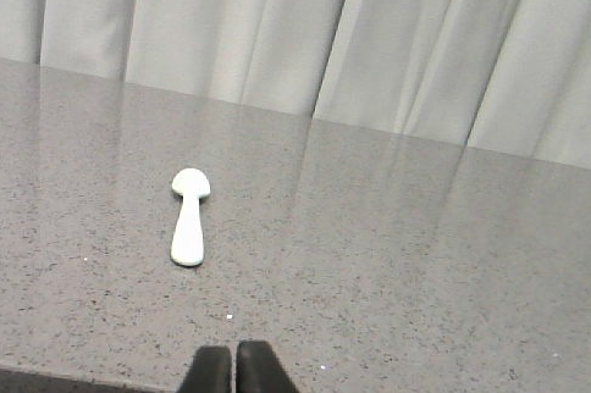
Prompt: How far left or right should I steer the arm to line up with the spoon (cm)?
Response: From here, 2.5 cm left.

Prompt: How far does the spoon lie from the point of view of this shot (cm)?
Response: Roughly 50.0 cm.

